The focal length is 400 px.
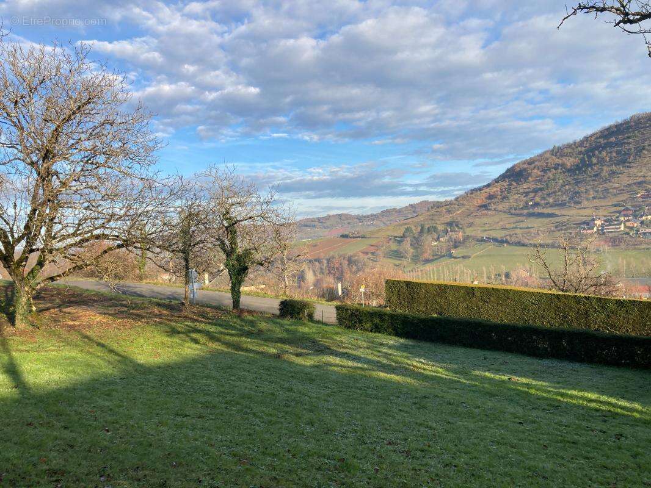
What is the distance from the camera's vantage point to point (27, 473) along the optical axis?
15.3 feet

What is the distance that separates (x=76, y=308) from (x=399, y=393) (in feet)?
51.7

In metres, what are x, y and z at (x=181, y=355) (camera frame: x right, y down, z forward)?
(-4.51, 3.50, 12.38)

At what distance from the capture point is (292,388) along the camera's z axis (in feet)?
32.1

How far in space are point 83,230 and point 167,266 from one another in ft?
21.0

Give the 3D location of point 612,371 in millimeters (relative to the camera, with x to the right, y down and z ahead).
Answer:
(9917, 4416, 13680)

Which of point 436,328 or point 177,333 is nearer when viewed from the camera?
point 177,333

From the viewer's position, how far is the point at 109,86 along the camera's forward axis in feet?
40.9

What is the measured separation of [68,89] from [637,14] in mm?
13933

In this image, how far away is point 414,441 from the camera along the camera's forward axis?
7.04m

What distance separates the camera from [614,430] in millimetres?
8070

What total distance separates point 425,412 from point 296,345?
802 cm

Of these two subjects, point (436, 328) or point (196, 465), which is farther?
point (436, 328)

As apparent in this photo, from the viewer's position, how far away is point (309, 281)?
57906 mm

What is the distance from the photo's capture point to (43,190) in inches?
465

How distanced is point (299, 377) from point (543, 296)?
15.0 meters

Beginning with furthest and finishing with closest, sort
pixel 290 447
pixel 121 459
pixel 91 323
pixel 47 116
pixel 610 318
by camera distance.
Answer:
pixel 610 318 > pixel 91 323 > pixel 47 116 > pixel 290 447 > pixel 121 459

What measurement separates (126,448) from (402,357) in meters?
11.2

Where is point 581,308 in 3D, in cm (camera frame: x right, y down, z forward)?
(1241, 312, 1920)

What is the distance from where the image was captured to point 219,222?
21.2 meters

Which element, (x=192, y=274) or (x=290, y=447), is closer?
(x=290, y=447)

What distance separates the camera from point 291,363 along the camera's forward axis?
12.9m

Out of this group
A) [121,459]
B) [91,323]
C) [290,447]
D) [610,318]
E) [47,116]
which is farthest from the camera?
[610,318]
